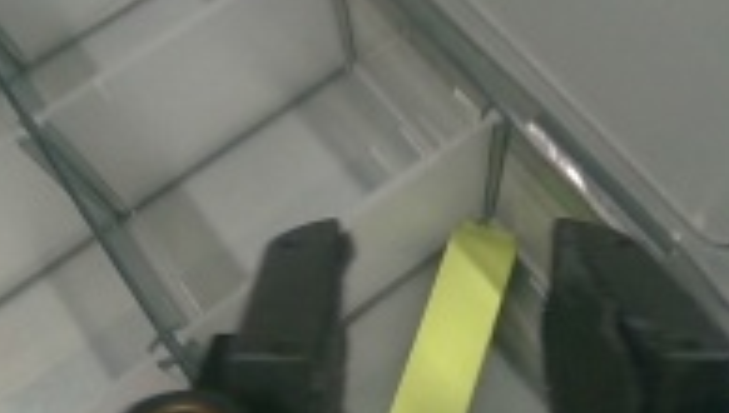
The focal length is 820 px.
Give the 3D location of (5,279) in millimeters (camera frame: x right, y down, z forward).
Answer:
(-73, 15, 167)

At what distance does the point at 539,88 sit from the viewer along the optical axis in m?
0.17

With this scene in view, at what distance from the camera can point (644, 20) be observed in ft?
0.59

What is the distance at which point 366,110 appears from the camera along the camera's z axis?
0.18 metres

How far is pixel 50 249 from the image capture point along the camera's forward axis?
0.17 meters

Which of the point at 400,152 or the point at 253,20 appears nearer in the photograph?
the point at 253,20

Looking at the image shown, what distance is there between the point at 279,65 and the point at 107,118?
0.04 m

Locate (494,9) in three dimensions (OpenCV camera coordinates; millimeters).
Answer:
(29, -44, 184)

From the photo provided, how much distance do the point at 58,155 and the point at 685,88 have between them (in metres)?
0.13

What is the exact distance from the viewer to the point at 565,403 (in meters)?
0.09

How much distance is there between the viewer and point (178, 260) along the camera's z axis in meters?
0.17

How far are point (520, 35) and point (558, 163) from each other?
0.06 metres

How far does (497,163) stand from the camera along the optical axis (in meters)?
0.14

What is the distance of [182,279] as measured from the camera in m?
0.17

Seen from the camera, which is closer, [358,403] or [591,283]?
[591,283]

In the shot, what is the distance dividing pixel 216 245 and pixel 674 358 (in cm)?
11.8

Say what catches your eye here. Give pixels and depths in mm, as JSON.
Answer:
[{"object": "yellow-green strip", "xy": [434, 399], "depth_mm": 146}]

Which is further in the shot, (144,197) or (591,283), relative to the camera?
(144,197)
